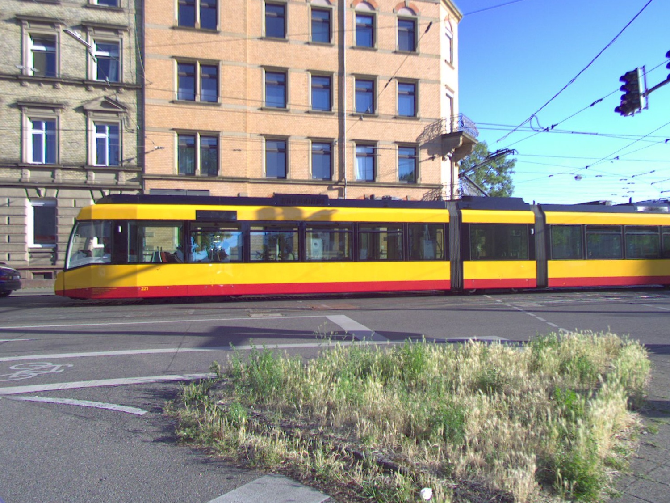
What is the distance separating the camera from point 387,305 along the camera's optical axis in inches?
500

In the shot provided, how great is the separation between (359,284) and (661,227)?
50.7 ft

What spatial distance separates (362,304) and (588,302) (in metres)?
6.45

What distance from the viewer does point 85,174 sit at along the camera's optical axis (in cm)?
1984

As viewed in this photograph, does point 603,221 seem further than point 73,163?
No

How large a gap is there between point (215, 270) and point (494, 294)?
32.0 ft

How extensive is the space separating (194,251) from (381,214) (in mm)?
6563

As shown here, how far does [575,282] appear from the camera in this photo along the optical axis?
16846mm

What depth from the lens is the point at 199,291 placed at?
13.3 m

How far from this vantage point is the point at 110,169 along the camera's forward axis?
65.4ft

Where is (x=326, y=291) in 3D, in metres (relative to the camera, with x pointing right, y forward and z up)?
(-0.29, 14.36, -1.26)

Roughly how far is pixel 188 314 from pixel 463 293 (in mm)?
10098

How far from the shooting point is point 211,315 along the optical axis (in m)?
10.8

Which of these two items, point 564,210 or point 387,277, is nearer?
point 387,277

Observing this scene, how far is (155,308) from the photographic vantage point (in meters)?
12.3

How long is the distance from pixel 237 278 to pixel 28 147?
43.2 ft

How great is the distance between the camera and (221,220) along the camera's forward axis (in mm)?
13569

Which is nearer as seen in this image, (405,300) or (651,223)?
(405,300)

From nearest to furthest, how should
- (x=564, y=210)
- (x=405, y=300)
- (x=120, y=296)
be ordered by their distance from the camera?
(x=120, y=296) → (x=405, y=300) → (x=564, y=210)

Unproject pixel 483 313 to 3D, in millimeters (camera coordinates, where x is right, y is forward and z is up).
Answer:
(3541, 10754, -1431)

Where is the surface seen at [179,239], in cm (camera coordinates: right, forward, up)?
(-468, 1323, 36)

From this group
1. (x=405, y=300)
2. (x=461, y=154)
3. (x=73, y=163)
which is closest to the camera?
(x=405, y=300)

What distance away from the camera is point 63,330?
8646 millimetres
